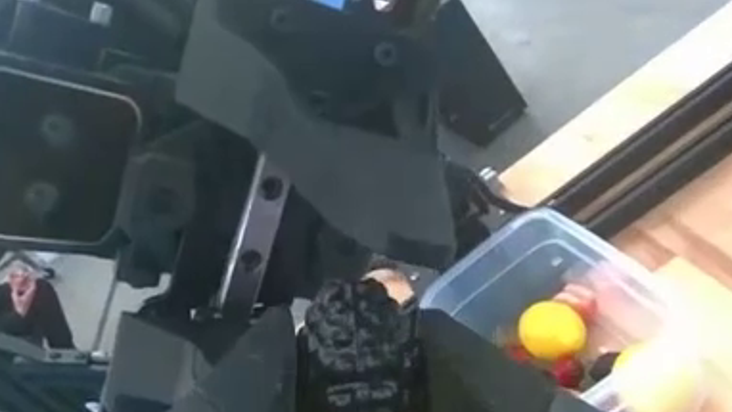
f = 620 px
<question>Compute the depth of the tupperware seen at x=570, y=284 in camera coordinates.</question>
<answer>0.495 metres</answer>
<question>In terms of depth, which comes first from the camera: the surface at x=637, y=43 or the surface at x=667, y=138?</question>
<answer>the surface at x=667, y=138</answer>
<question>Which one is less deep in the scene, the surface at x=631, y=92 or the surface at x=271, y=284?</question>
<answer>the surface at x=271, y=284</answer>
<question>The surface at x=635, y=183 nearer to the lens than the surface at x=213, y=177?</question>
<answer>nope</answer>
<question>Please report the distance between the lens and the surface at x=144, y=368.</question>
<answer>0.155 metres</answer>
